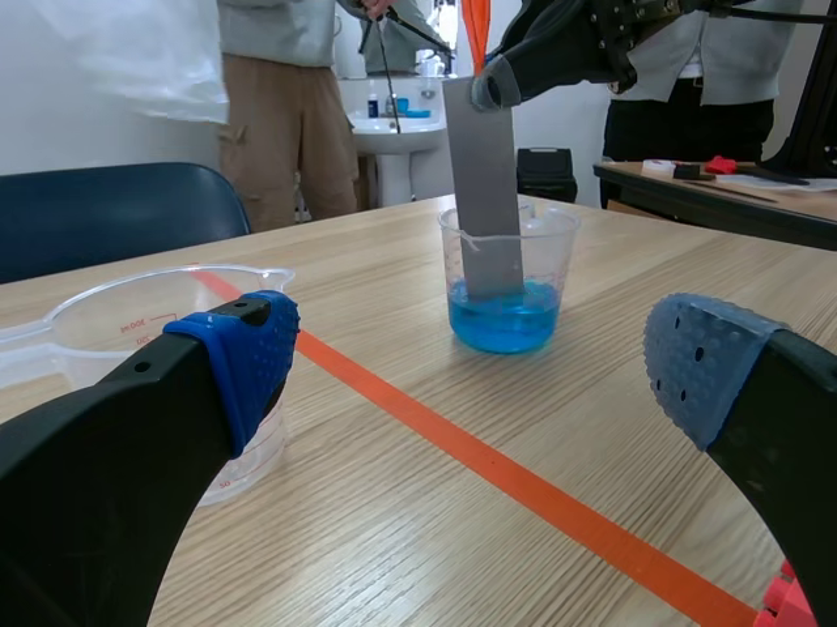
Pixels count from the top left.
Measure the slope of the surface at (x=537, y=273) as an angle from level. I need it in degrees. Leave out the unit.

82

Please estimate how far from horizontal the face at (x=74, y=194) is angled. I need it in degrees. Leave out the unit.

64

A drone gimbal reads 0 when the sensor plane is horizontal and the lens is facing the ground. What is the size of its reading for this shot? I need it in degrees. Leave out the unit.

66

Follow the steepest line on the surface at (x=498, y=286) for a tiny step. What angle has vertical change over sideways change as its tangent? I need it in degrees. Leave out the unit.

83

